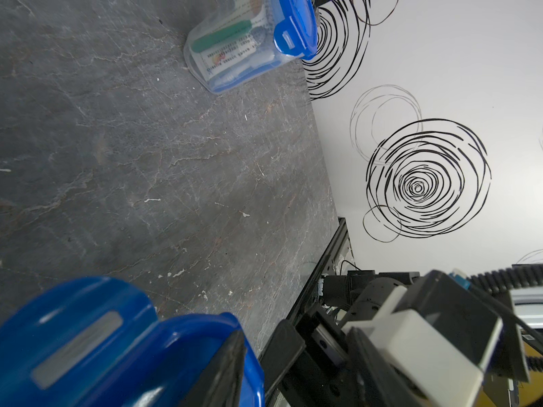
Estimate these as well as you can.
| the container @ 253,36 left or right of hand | Left |
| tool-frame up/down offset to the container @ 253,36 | Up 130 millimetres |
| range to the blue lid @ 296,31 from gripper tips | 245 millimetres |
